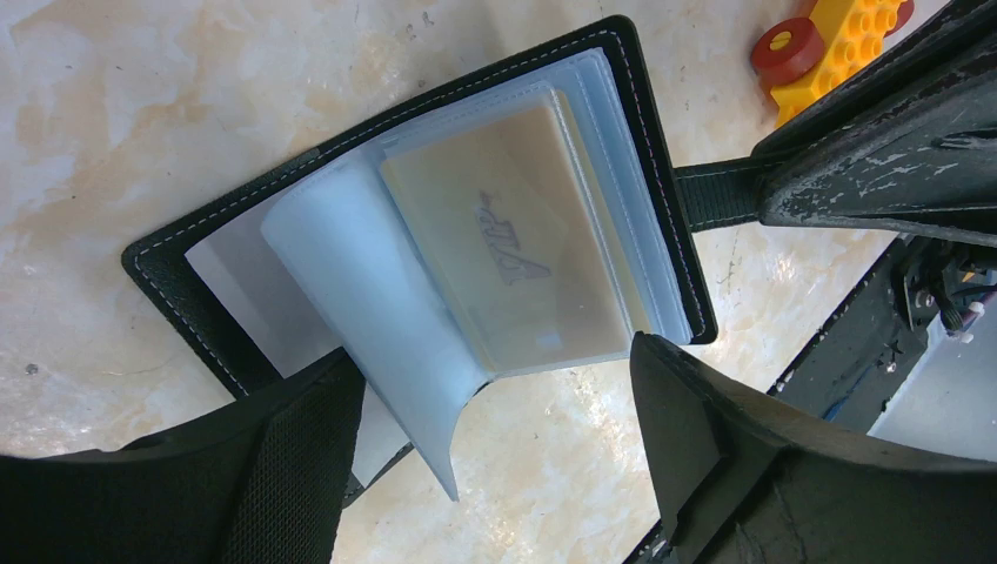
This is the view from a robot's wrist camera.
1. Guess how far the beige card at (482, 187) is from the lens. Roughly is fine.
14 centimeters
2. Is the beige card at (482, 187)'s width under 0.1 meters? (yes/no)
Yes
